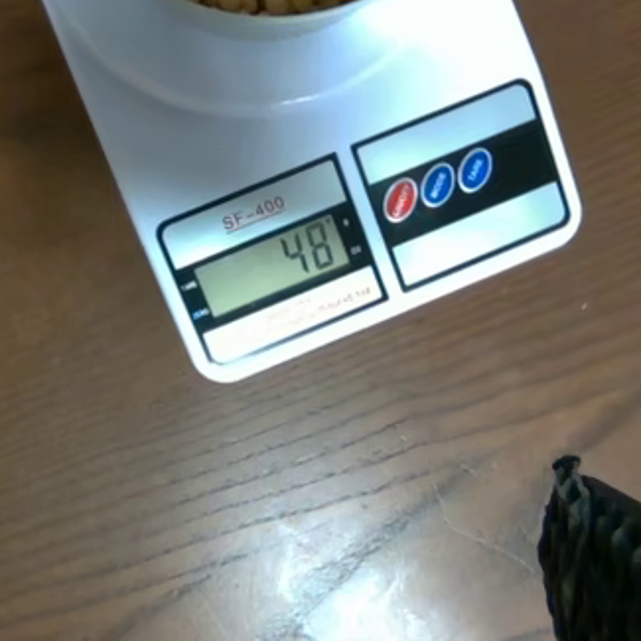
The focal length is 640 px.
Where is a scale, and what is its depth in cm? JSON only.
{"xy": [338, 156], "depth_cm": 22.2}
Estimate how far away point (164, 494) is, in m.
0.241
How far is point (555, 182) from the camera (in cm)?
22.8
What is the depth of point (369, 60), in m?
0.212
